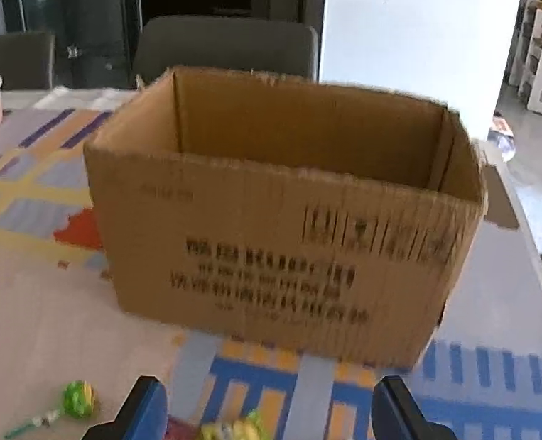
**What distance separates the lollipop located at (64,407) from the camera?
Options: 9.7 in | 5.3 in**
9.7 in

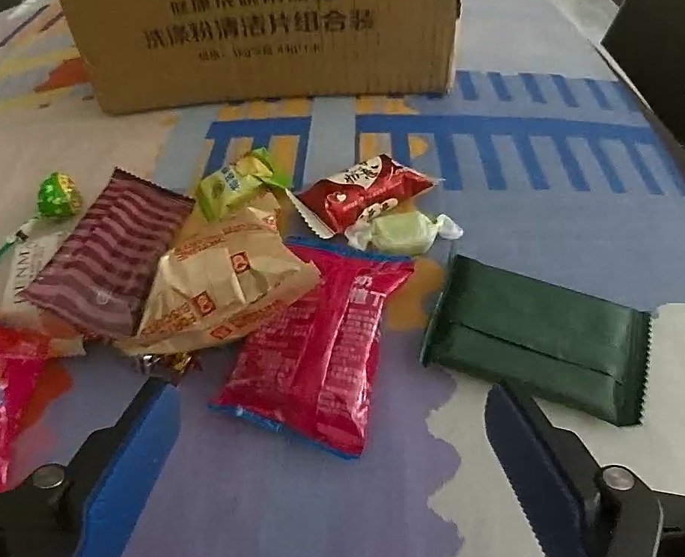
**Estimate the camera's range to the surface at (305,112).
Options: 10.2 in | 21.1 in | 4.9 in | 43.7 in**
10.2 in

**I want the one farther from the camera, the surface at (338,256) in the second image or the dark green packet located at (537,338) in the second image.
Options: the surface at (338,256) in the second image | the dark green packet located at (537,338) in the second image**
the surface at (338,256) in the second image

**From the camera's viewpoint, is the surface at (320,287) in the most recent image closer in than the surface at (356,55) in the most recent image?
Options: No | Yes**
Yes

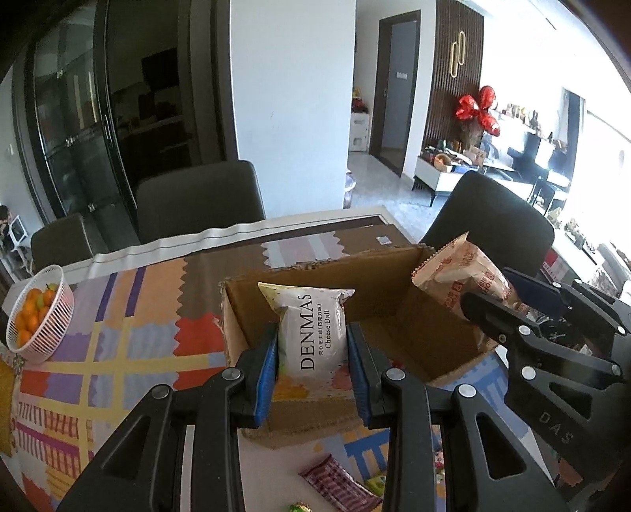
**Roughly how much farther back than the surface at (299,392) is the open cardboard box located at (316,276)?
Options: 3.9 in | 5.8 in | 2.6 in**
5.8 in

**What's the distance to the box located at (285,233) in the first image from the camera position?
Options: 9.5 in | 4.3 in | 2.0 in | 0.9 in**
9.5 in

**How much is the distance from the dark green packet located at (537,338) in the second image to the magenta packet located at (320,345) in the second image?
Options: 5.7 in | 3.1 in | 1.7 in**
3.1 in

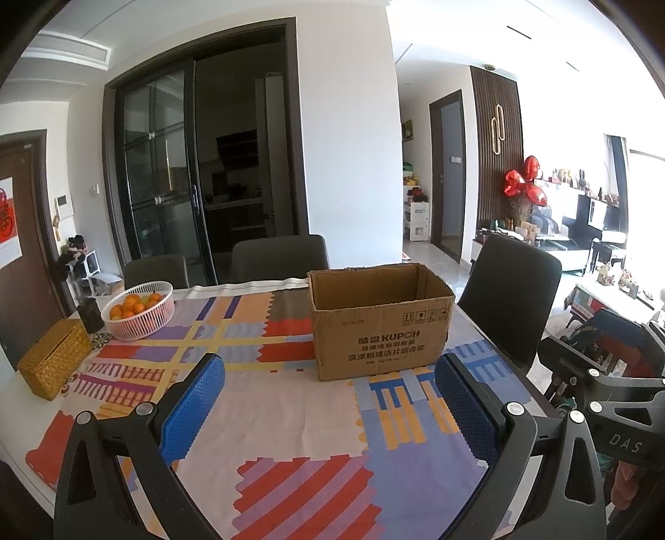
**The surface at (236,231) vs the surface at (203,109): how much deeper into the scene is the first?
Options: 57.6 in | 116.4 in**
57.6 in

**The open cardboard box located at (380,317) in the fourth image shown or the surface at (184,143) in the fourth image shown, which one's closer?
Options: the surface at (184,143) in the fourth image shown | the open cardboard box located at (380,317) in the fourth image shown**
the open cardboard box located at (380,317) in the fourth image shown

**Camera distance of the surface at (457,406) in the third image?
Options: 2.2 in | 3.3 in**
2.2 in

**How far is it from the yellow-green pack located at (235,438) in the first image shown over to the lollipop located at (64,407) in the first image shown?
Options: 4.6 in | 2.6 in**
4.6 in

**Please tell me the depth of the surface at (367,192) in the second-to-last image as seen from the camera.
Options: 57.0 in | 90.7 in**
90.7 in

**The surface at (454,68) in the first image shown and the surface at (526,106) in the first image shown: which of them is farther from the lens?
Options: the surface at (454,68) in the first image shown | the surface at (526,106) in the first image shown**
the surface at (526,106) in the first image shown

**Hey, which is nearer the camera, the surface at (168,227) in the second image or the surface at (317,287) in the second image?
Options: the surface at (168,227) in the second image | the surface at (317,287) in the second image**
the surface at (317,287) in the second image

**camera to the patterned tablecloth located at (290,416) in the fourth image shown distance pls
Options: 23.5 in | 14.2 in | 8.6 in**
14.2 in

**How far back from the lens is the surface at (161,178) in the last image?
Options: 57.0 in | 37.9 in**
57.0 in

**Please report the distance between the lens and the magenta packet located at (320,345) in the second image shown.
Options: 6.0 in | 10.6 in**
6.0 in

